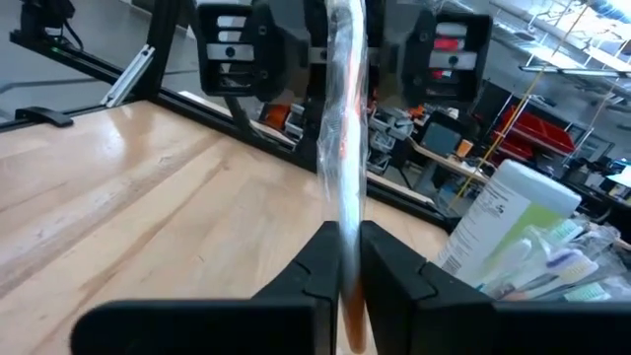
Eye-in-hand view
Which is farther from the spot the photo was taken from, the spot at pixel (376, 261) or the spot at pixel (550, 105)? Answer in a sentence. It would be the spot at pixel (550, 105).
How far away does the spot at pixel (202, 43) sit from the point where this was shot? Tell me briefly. 0.199 m.
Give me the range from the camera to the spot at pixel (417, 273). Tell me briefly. 0.068 m.
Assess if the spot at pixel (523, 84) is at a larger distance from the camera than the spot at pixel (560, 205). yep
